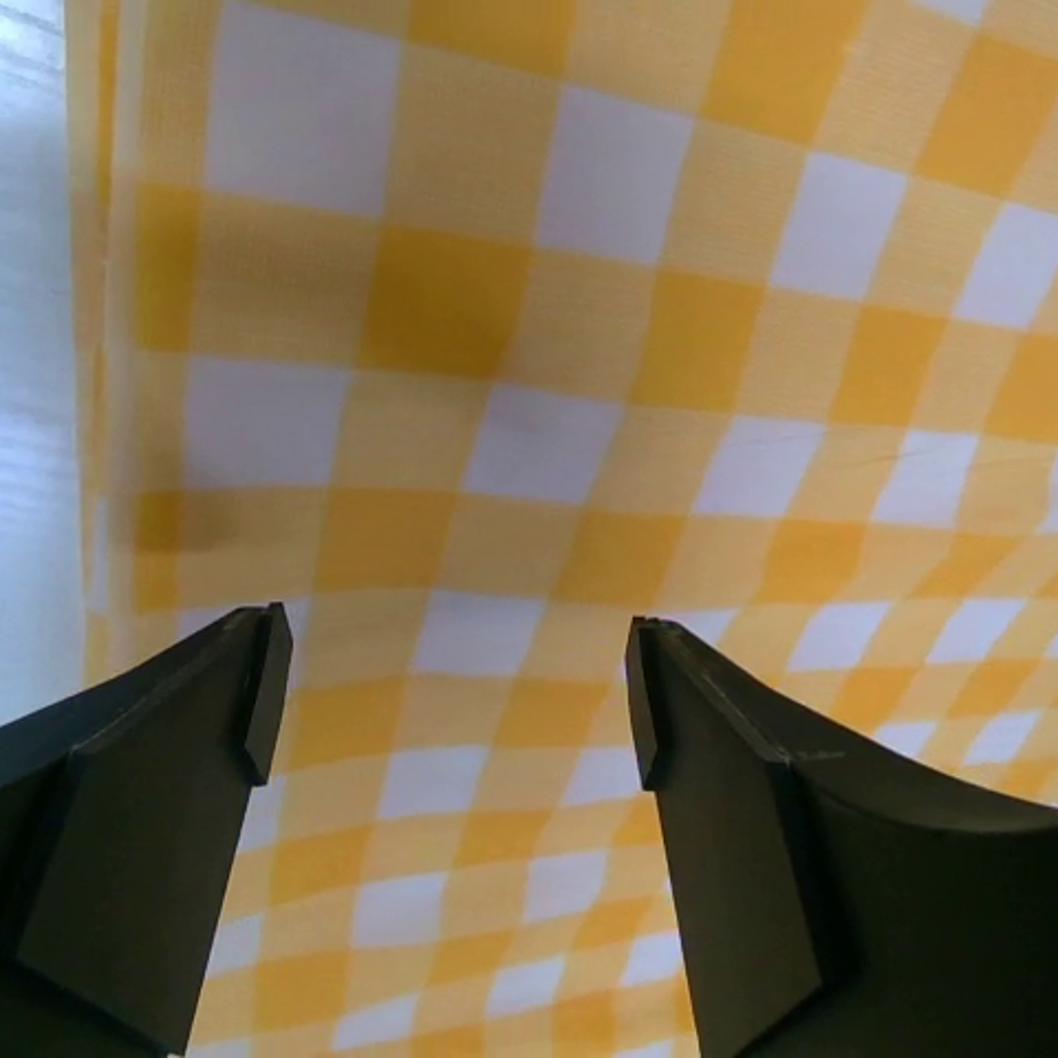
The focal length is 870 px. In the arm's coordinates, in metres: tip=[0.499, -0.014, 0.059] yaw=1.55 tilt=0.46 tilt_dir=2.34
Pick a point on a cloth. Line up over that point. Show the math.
Cloth: at (664, 331)
Going straight down, the gripper lands at: (404, 534)
Error right in the image ~ 0.053 m
Error up in the image ~ 0.038 m
Image right, in the arm's axes = (cos(yaw), sin(yaw)) = (cos(1.55), sin(1.55)) = (0.021, 1.000)
Image up, in the arm's axes = (-sin(yaw), cos(yaw)) = (-1.000, 0.021)
Move = error right * image right + error up * image up = 0.053 * (0.021, 1.000) + 0.038 * (-1.000, 0.021) = (-0.037, 0.054) m
Target = tip + move = (0.499, -0.014) + (-0.037, 0.054) = (0.462, 0.040) m
Length of the move = sqrt((-0.037)**2 + 0.054**2) = 0.065 m
Lined up before the move (within 0.02 m)? 0.065 >= 0.02, so no
